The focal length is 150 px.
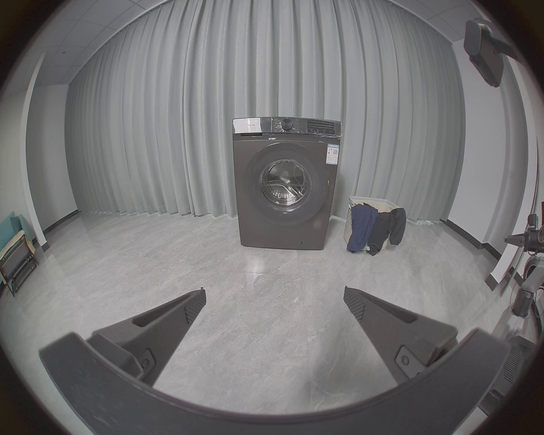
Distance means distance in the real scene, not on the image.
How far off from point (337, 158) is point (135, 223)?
6.836 feet

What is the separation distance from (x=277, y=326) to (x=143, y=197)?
1.96m

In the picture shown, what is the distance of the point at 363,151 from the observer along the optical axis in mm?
1211

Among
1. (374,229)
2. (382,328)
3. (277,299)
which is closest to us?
(382,328)

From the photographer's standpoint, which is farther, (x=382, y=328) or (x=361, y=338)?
(x=361, y=338)

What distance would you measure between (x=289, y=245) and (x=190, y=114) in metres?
1.46

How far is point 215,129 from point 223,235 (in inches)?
38.58

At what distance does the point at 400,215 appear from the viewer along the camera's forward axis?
0.81m

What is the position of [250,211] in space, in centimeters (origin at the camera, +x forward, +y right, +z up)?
(92.7, -13.5, 3.4)

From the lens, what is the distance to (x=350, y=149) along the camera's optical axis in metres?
1.20

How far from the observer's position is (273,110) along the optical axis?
1.08 m

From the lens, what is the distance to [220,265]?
0.89m

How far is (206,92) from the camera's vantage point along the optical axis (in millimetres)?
1002

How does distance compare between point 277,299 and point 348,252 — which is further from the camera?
point 348,252

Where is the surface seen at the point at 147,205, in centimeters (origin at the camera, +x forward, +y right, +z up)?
(150.8, -154.8, 14.9)

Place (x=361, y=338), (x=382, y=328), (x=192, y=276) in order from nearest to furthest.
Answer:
(x=382, y=328), (x=361, y=338), (x=192, y=276)

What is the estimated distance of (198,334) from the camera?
1.597 ft

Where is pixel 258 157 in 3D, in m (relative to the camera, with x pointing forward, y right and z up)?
(0.752, -0.068, 0.318)

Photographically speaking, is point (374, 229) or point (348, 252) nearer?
point (374, 229)

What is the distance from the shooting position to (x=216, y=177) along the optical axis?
54.29 inches

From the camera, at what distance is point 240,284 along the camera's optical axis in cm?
76.0

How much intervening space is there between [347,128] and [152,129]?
77.03 inches

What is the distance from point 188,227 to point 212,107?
3.776 ft
